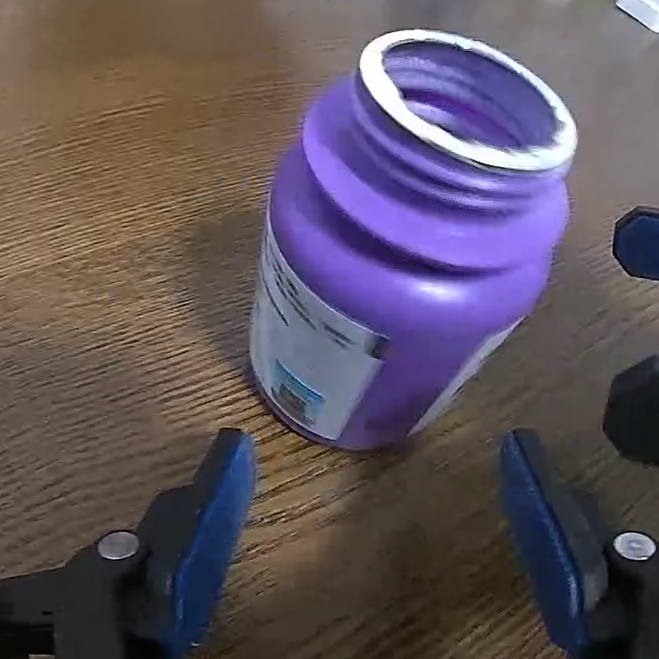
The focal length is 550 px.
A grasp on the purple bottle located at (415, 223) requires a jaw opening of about 0.058 m.
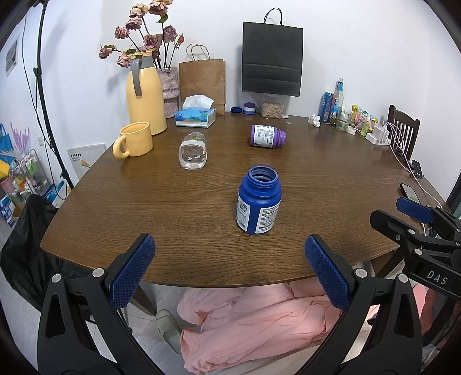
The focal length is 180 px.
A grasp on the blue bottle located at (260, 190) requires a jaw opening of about 0.058 m.
